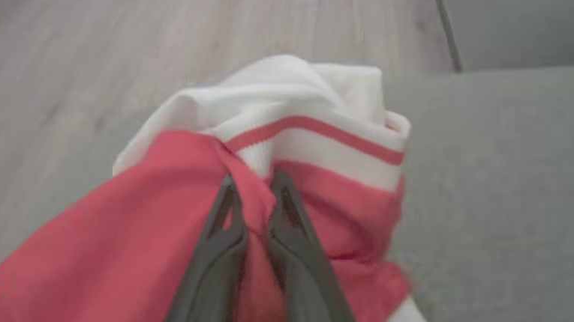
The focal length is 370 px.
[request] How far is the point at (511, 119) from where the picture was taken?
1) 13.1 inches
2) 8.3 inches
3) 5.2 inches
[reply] 2)
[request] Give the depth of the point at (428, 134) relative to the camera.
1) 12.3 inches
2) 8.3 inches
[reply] 2)
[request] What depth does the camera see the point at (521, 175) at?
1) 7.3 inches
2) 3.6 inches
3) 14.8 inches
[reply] 1)
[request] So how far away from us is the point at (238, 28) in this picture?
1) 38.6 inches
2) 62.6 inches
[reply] 1)
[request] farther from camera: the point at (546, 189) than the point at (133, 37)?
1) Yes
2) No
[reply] 2)
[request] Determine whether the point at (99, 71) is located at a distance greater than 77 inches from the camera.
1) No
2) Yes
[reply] 1)
